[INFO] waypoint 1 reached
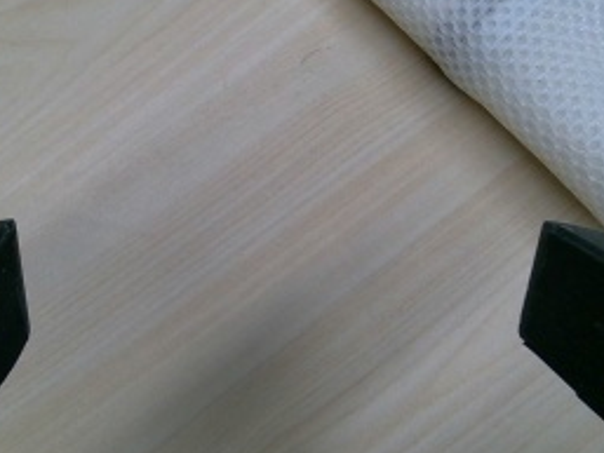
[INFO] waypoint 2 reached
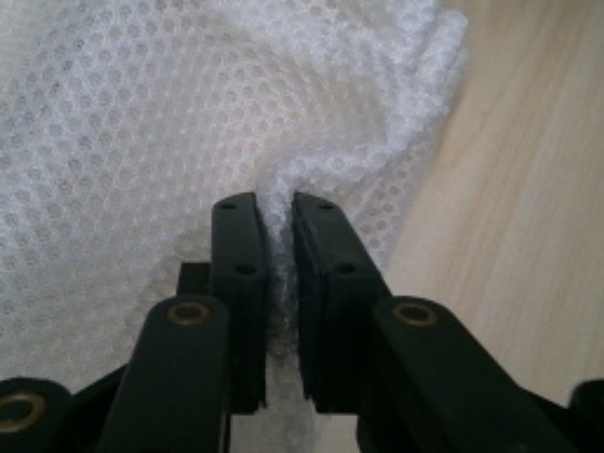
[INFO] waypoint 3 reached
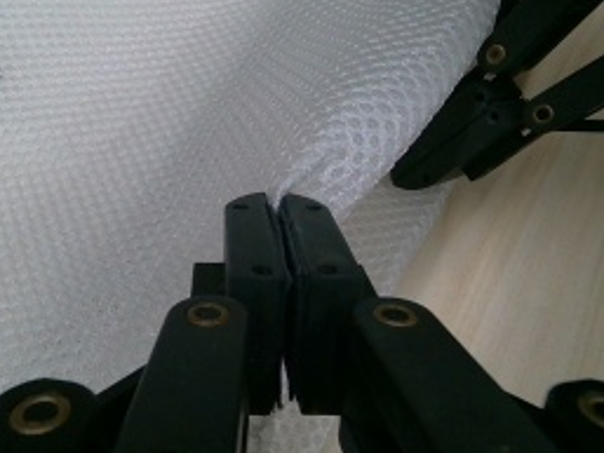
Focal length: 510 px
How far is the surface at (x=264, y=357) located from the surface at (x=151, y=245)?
around 76 mm

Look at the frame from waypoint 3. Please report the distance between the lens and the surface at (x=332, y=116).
around 112 mm

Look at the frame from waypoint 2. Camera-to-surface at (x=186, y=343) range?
around 66 mm

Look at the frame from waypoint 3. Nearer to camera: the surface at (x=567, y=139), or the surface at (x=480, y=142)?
the surface at (x=480, y=142)

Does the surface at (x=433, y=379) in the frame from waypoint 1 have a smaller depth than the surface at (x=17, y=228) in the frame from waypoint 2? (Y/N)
N

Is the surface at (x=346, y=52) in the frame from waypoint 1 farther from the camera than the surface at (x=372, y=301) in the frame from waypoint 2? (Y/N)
Y

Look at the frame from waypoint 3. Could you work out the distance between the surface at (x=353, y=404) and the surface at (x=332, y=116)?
around 61 mm

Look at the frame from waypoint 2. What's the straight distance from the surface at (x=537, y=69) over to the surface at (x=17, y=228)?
around 149 mm

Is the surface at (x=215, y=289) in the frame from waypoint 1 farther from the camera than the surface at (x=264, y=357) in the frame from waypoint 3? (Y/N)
Y

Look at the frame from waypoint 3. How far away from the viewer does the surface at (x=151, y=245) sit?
around 145 mm

